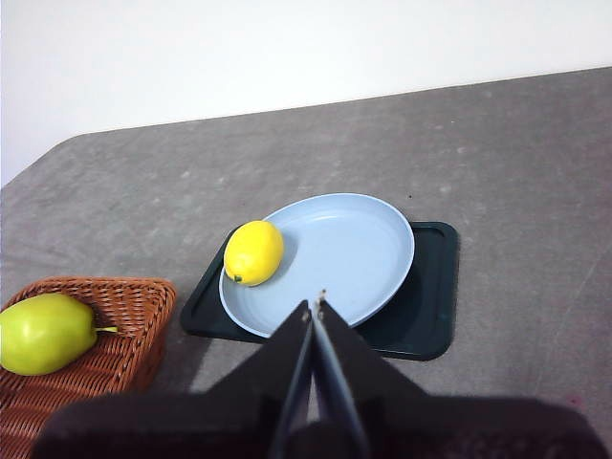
The distance from the camera to point (x=481, y=367) is 33 cm.
The distance from the camera to point (x=115, y=245) is 59 cm.
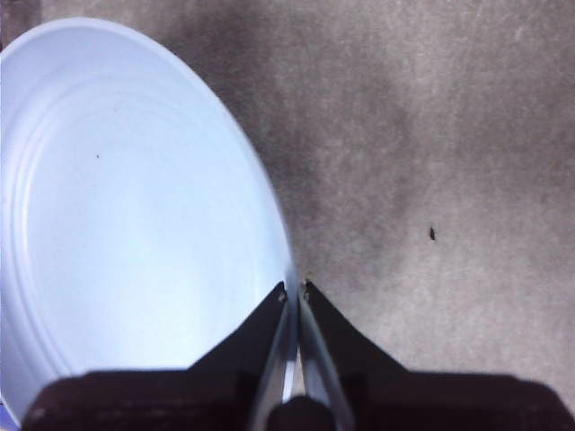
The distance from the camera to point (x=476, y=162) is 18 cm.
The distance from the camera to point (x=253, y=325) is 10 cm.
